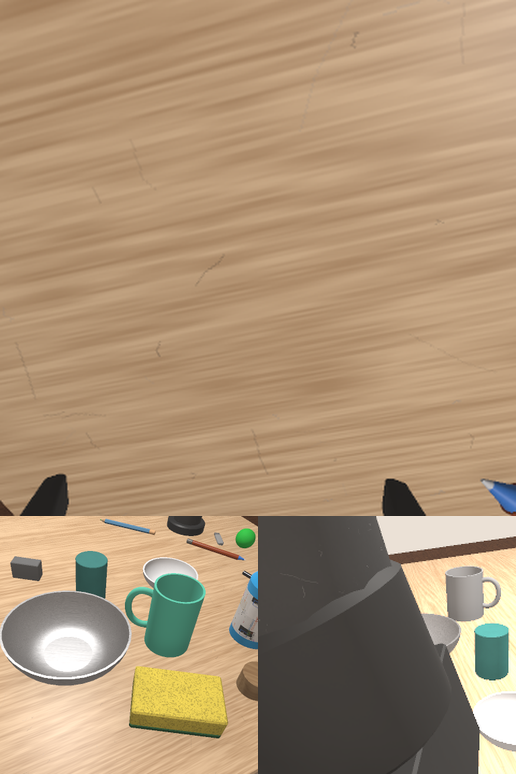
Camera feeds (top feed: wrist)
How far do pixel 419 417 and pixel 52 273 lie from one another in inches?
4.64

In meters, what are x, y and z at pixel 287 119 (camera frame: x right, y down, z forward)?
(0.006, -0.030, 0.152)

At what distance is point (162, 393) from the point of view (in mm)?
211

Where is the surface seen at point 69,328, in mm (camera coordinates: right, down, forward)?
(-52, 19, 193)

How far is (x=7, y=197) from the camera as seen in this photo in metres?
0.165

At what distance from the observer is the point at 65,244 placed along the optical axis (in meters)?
0.174

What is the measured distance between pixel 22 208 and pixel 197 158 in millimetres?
44

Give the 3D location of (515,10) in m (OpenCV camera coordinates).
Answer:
(0.049, -0.047, 0.137)

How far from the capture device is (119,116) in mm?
152

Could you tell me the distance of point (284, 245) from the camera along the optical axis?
17.5 centimetres

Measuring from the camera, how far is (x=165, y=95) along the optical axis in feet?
0.487

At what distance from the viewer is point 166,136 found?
15.5 centimetres

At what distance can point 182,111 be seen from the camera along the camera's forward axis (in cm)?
15.1

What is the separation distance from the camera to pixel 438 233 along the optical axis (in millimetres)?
172
